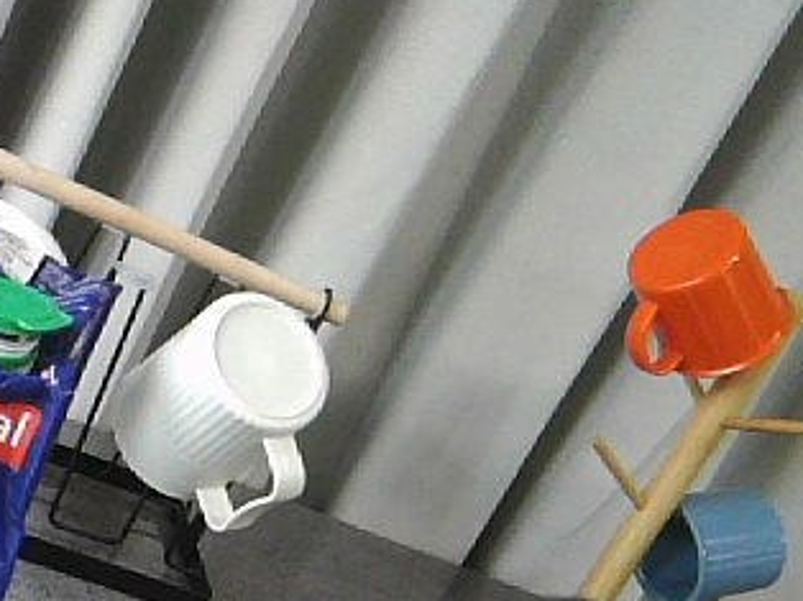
How broad is the cup at <210, 410>? In cm, please. Say it as you would aloud.
Answer:
Eleven centimetres
What's the range from the camera to the cup at <210, 410>? In cm, please. Say it as you would aloud.
Answer:
Sixty centimetres
